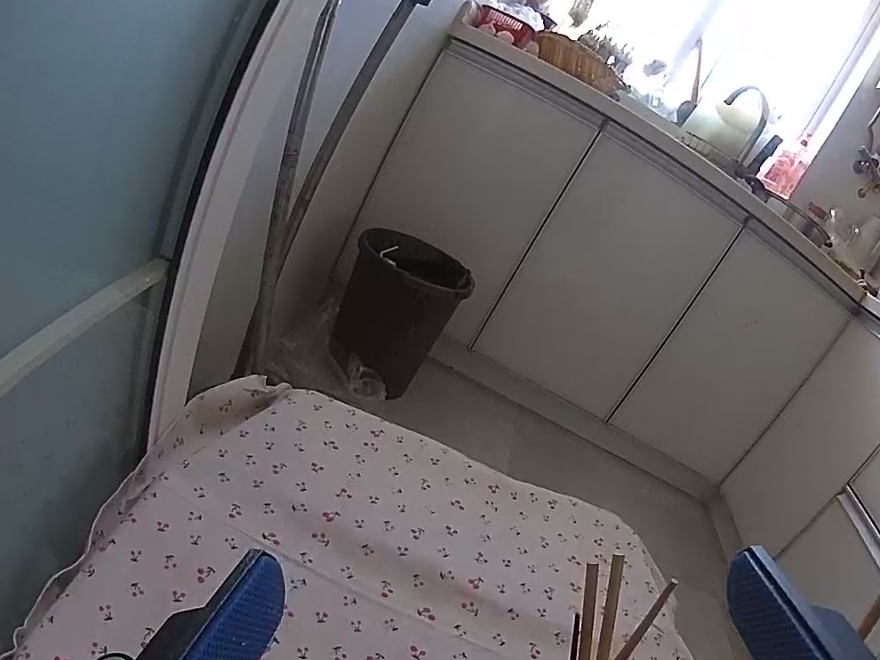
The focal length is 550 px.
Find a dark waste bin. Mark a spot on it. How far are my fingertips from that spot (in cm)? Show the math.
Where the fingertips would meet: at (508, 545), depth ≈ 13.1 cm
Dark waste bin: at (407, 288), depth ≈ 99.6 cm
Ahead = object depth - fingertip depth = 99.6 - 13.1 = 86.5 cm
Right of the fingertips ≈ -18.9 cm
Down from the fingertips ≈ -24.7 cm
Total distance = √(ahead² + right² + down²) = √(86.5² + (-18.9)² + (-24.7)²) = 91.9 cm
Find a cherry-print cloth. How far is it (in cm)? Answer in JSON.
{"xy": [417, 654], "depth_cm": 42.1}
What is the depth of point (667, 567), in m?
1.188
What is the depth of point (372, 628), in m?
0.420
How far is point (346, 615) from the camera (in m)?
0.415
